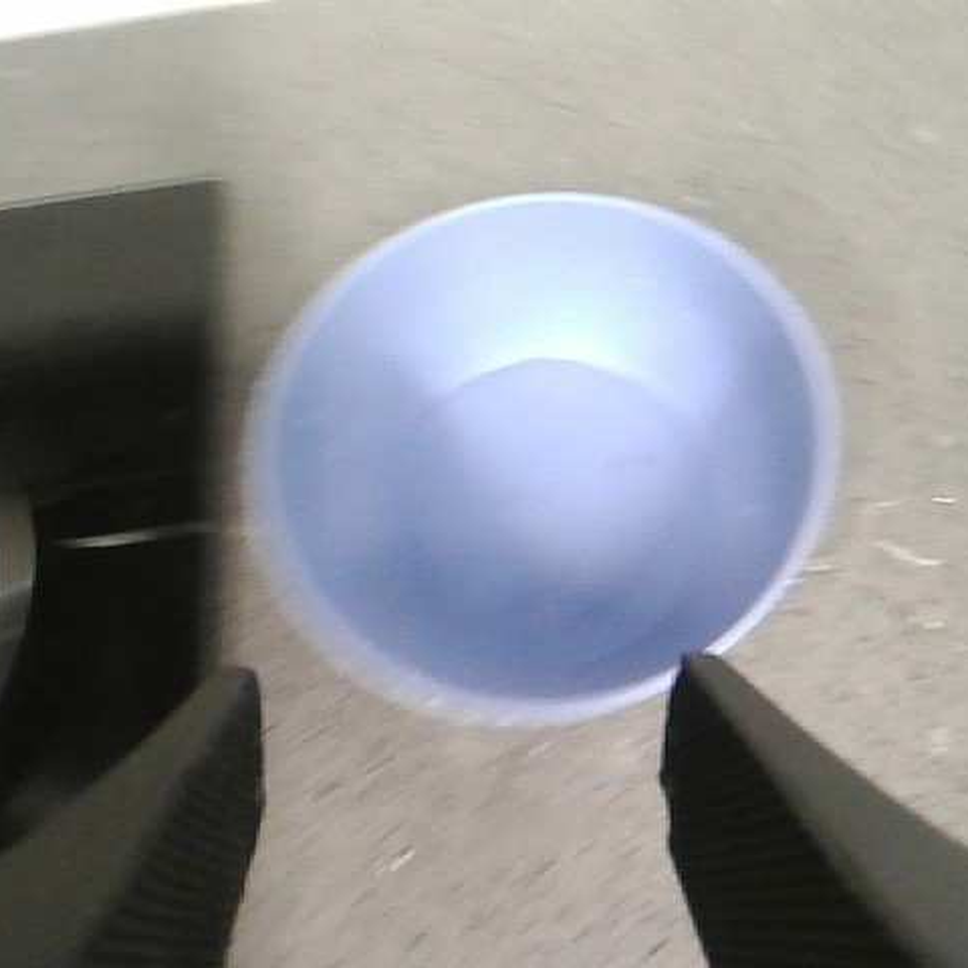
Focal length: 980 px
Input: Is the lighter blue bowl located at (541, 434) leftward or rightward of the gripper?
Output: Right.
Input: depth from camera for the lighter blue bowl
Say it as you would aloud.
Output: Thirty-two centimetres.
